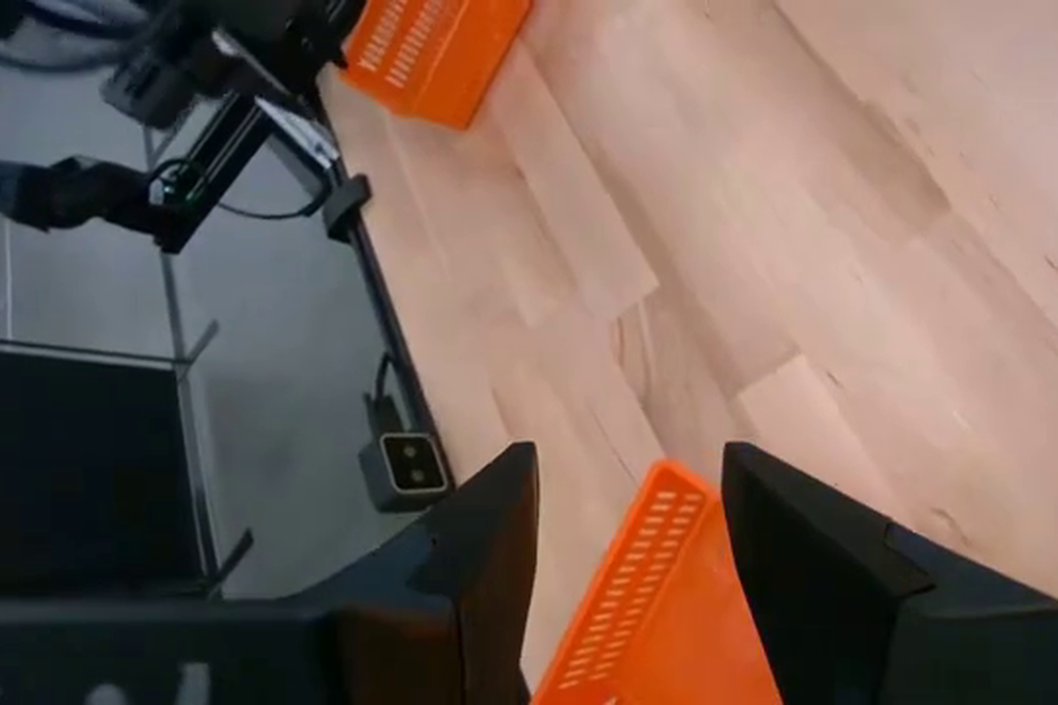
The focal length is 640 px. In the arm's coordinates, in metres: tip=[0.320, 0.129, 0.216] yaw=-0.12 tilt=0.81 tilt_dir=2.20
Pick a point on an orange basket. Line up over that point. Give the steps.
Orange basket: pixel (659, 645)
Going straight down, the gripper lands at: (888, 477)
Error right in the picture ~ -0.119 m
Error up in the picture ~ -0.088 m
Picture right, in the arm's axes = (cos(yaw), sin(yaw)) = (cos(-0.12), sin(-0.12)) = (0.993, -0.120)
Picture up, in the arm's axes = (-sin(yaw), cos(yaw)) = (0.120, 0.993)
Move = error right * picture right + error up * picture up = -0.119 * (0.993, -0.120) + (-0.088) * (0.120, 0.993) = (-0.129, -0.073) m
Goal = tip + move = (0.320, 0.129) + (-0.129, -0.073) = (0.191, 0.056) m
Distance to move = sqrt((-0.129)**2 + (-0.073)**2) = 0.148 m
Lined up before the move (within 0.02 m)? 0.148 >= 0.02, so no
